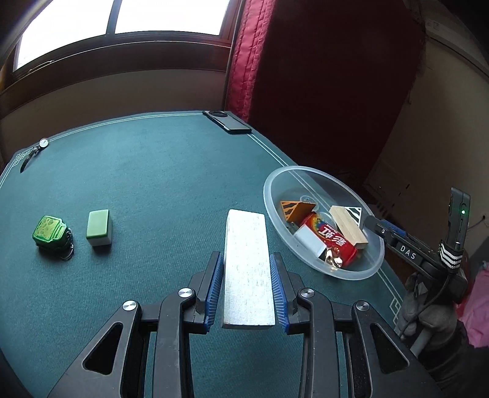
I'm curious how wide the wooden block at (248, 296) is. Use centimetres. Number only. 2.8
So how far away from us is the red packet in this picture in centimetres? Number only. 23.6
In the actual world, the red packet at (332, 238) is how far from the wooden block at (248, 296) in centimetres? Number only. 17.8
